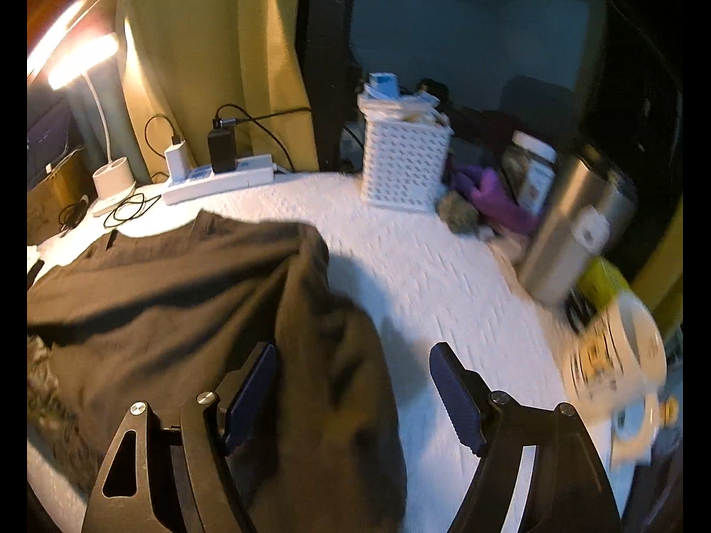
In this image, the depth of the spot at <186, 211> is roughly 29.6 cm.
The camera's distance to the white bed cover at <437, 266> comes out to 24.4 cm.
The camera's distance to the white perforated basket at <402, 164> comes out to 27.0 cm.
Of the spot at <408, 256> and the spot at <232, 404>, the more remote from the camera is the spot at <408, 256>.
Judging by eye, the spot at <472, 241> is 27.8 cm from the camera.
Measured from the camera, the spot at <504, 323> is 19.9 cm away.
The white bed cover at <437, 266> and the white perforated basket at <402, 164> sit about 12.7 cm from each other.
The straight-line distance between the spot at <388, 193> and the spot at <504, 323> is 20.3 cm.
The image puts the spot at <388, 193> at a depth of 30.2 cm.
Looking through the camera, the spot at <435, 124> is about 23.2 cm away.
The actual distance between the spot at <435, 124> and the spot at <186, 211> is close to 34.5 cm.
